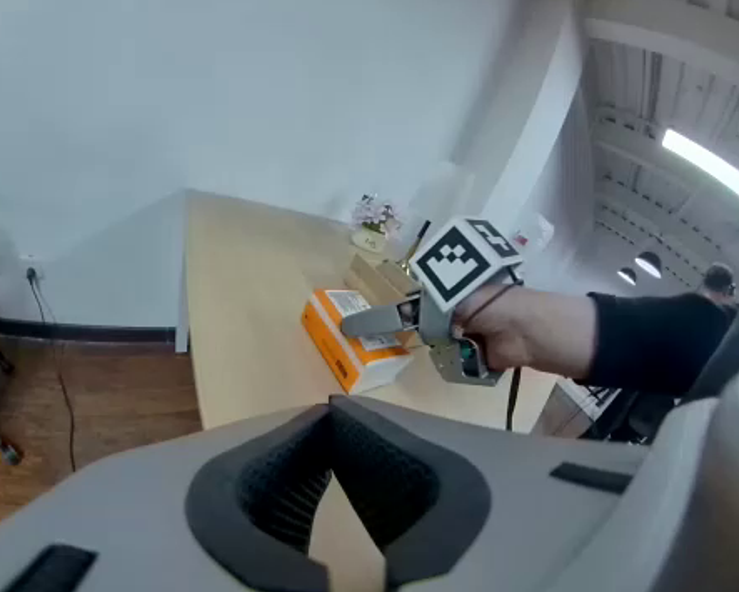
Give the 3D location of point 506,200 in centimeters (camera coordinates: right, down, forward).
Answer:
(81.1, -53.6, 135.8)

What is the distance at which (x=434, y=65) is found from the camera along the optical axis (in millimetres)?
903

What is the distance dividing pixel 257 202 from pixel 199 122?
0.351 m

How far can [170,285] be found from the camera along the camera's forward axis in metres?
0.813

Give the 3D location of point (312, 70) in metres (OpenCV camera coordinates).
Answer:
(-0.167, -0.784, 0.668)

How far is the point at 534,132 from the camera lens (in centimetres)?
117.6

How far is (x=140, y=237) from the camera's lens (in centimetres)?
64.4

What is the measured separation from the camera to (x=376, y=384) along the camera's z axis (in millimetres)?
385

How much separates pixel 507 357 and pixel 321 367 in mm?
252

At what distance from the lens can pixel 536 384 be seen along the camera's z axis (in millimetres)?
728

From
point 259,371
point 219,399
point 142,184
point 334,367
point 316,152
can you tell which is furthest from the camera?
point 316,152

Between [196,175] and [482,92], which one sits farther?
[482,92]

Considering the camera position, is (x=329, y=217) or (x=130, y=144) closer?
(x=130, y=144)

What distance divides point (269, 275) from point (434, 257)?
14.66 inches

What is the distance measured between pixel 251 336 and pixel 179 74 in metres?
0.809

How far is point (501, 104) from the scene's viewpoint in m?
1.158

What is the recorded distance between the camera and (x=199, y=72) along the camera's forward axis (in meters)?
0.475

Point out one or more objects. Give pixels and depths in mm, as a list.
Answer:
- pack (347, 344): 340 mm
